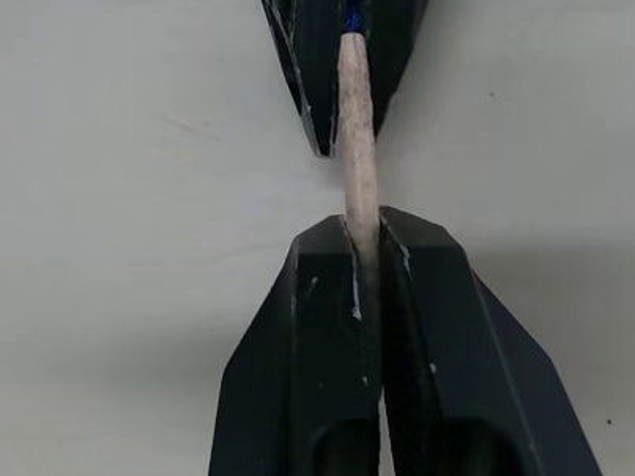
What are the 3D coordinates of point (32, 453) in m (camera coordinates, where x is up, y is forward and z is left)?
(-0.037, 0.108, 0.050)

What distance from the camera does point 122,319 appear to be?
110 millimetres

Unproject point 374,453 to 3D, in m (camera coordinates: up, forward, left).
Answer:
(-0.022, 0.064, -0.006)

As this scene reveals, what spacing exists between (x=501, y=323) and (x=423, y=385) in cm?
1.3

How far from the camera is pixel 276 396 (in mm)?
65

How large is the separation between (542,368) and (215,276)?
0.194ft

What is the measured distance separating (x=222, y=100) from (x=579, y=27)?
6.7cm

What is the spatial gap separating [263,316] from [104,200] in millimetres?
54

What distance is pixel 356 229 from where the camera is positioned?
0.297 ft

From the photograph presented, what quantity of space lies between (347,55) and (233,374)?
0.048 meters

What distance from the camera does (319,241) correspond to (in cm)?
8.0

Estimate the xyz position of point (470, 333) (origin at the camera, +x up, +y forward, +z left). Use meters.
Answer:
(-0.010, 0.067, -0.016)

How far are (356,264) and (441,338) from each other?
1.5cm

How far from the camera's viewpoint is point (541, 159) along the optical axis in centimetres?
10.6

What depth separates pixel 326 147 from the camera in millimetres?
96

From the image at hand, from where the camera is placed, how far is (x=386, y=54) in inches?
3.56

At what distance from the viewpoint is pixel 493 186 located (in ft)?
0.344

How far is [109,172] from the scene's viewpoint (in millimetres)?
114

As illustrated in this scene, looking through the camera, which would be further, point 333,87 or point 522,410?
point 333,87
